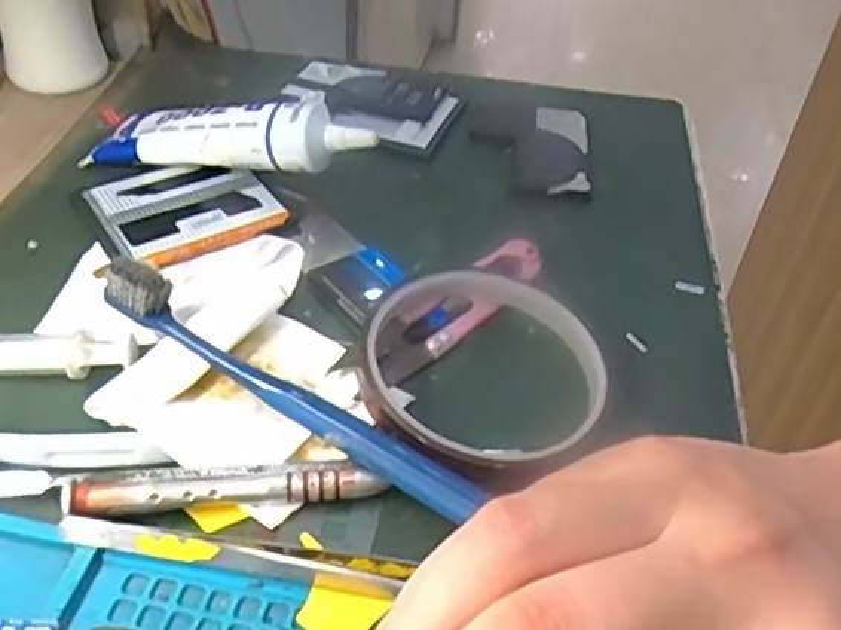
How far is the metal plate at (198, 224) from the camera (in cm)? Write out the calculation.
Edge pixels: (99, 239), (264, 184)
Actual span ≈ 7.4 cm
Span in the image = √((264 − 99)² + (239 − 184)²) = 174 px
Focal length ≈ 830 px
Distance = focal length × actual span / span in the image = 830 × 7.4 / 174 = 35.3 cm
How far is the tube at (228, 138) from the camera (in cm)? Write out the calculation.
Edge pixels: (95, 145), (378, 143)
Actual span ≈ 12.4 cm
Span in the image = √((378 − 95)² + (145 − 143)²) = 283 px
Distance = focal length × actual span / span in the image = 830 × 12.4 / 283 = 36.4 cm
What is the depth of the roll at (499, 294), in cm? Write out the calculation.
Edge pixels: (359, 373), (607, 373)
Actual span ≈ 8.5 cm
Span in the image = 607 − 359 = 248 px
Distance = focal length × actual span / span in the image = 830 × 8.5 / 248 = 28.4 cm
